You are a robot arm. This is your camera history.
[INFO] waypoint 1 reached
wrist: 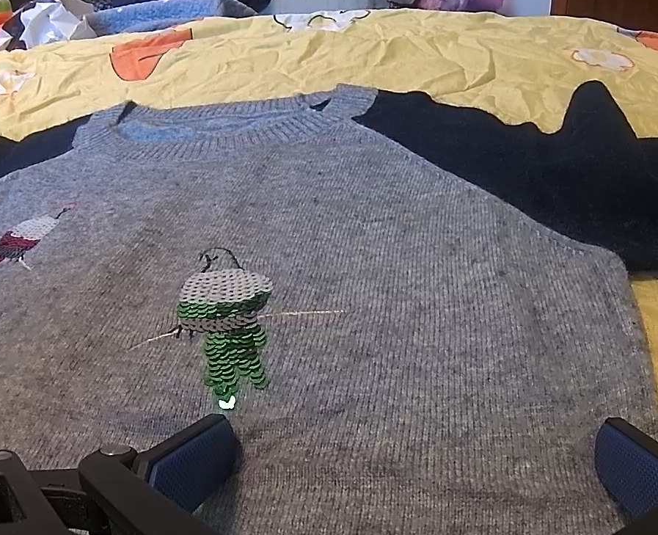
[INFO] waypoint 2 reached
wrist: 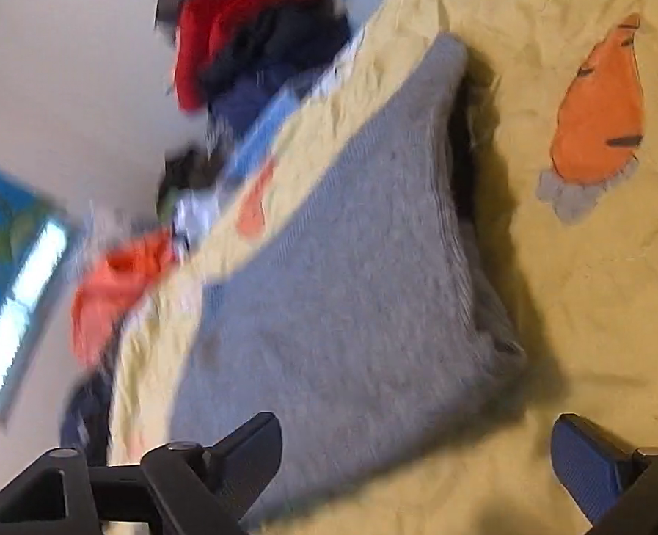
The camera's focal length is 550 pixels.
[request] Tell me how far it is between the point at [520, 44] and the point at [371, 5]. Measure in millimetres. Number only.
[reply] 1538
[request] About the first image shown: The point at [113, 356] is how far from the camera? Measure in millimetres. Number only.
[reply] 173
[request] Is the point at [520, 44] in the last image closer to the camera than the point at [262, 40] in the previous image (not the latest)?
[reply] Yes.
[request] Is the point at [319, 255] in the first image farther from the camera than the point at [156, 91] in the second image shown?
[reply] No.
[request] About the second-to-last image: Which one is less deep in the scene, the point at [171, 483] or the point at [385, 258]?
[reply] point at [171, 483]
